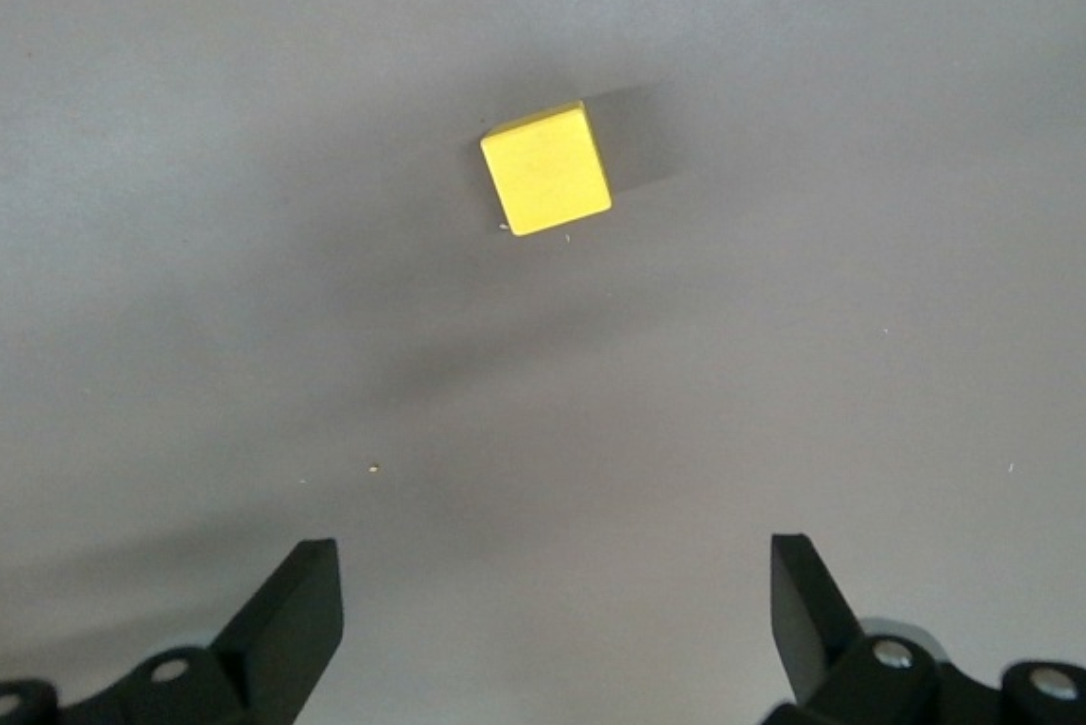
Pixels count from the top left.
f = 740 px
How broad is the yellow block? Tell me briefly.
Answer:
It measures about 2.0 inches.
